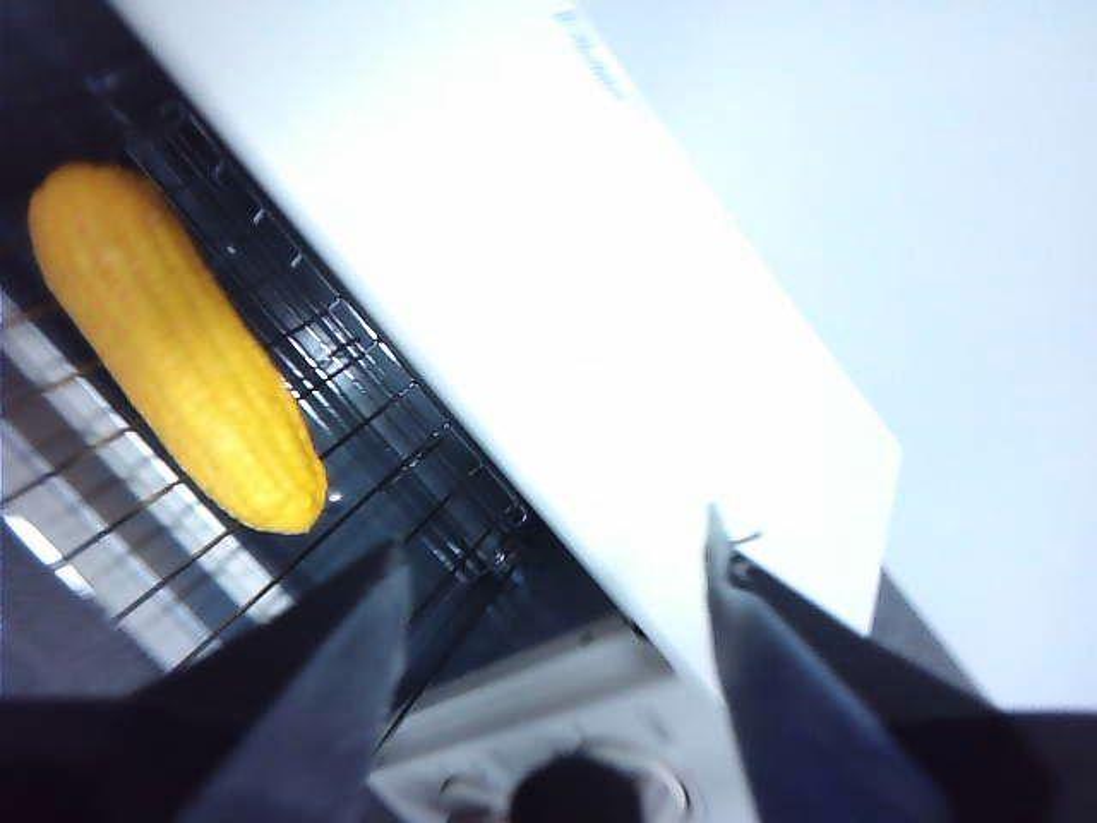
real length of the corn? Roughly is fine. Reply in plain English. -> I'd guess 5 inches.
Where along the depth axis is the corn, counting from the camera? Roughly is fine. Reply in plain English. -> The corn sits about 9 inches away.
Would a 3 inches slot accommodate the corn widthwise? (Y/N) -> Y
